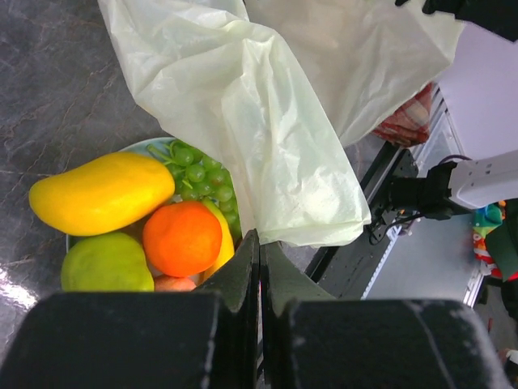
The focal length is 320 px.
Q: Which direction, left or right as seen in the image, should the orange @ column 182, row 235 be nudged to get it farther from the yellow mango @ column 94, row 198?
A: right
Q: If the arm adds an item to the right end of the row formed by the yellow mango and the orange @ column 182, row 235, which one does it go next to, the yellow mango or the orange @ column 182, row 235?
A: the orange
